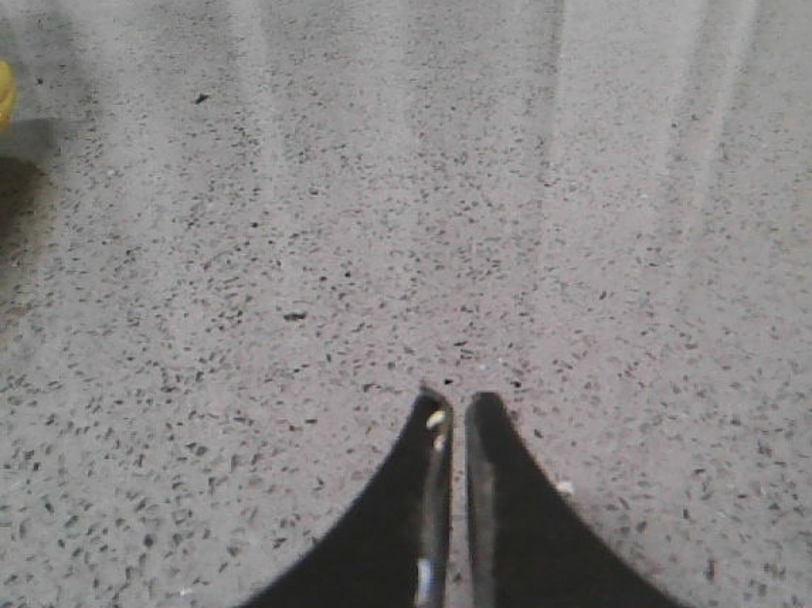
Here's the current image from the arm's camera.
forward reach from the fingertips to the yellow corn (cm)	17.3
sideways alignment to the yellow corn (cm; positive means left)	+16.8
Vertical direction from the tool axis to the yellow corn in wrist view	up
